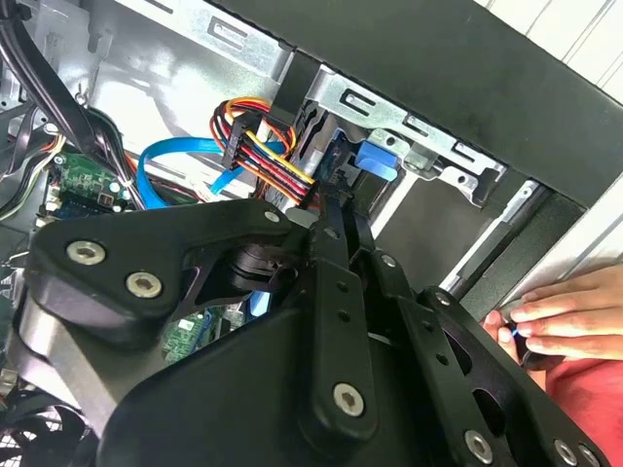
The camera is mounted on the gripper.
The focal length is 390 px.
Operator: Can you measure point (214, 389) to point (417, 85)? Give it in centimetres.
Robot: 11.0 centimetres
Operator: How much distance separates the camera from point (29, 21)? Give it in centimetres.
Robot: 20.5 centimetres
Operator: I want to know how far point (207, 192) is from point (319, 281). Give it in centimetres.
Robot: 18.6 centimetres
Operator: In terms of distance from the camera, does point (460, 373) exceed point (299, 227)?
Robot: no
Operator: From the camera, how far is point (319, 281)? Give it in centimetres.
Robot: 8.9 centimetres
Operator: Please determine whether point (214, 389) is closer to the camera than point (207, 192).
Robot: yes
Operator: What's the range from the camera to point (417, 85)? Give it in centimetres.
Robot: 12.6 centimetres
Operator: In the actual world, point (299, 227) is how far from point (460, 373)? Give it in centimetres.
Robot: 6.6 centimetres
